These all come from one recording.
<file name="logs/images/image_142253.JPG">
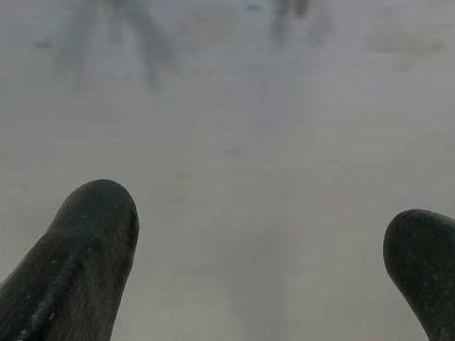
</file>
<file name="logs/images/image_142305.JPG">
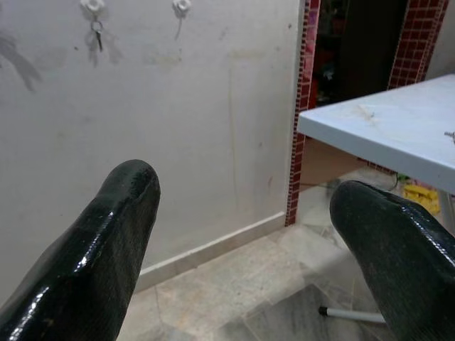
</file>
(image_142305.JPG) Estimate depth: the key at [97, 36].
Close to 0.734 metres.
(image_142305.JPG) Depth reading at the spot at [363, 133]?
Around 0.552 metres.
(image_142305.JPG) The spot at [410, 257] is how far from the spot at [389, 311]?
About 0.019 metres, straight-line.
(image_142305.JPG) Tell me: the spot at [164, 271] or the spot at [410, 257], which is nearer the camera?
The spot at [410, 257].
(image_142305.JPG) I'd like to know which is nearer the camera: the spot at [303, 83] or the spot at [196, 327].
The spot at [196, 327], it seems.
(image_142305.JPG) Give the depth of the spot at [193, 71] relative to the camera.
Its depth is about 0.885 metres.
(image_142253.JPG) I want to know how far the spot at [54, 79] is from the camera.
I'd say 0.481 metres.
